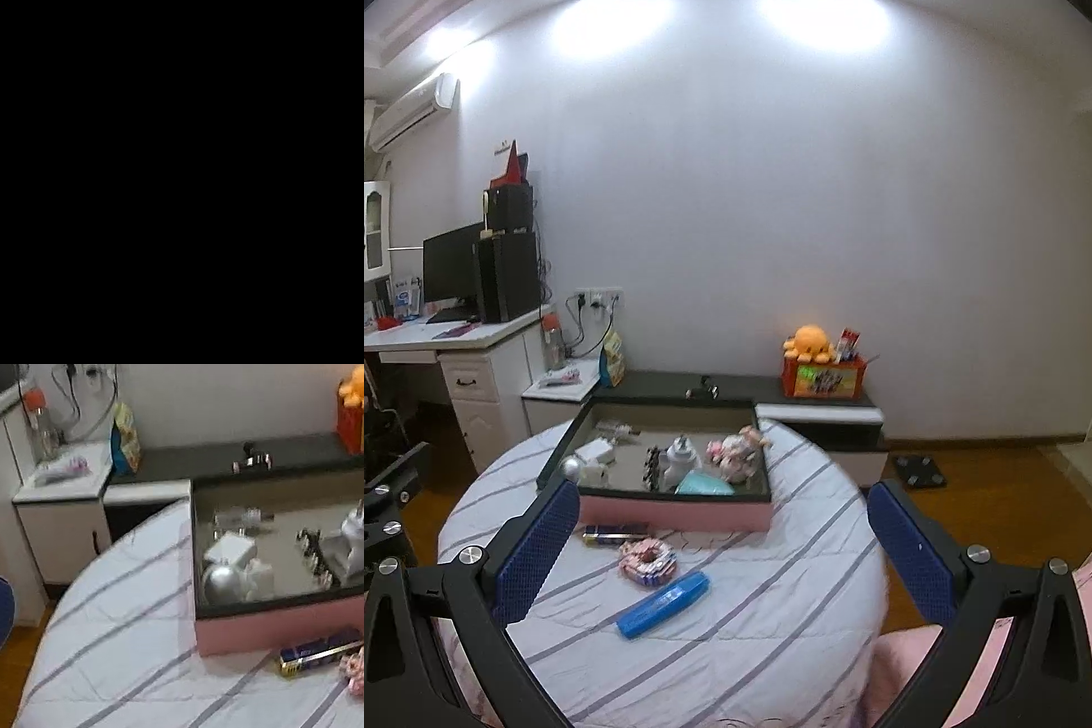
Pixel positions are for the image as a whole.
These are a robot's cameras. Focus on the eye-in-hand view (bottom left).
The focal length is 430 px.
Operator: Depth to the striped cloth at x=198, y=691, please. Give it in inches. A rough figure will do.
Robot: 13 inches
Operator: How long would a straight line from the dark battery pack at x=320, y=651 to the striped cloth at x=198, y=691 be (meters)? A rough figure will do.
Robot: 0.10 meters
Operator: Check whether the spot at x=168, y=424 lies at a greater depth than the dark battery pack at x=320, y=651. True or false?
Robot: true
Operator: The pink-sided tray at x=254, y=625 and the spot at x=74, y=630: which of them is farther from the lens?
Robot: the spot at x=74, y=630
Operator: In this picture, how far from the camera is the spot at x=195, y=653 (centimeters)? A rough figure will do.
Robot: 37 centimeters
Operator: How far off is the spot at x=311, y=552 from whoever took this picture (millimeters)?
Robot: 443 millimeters
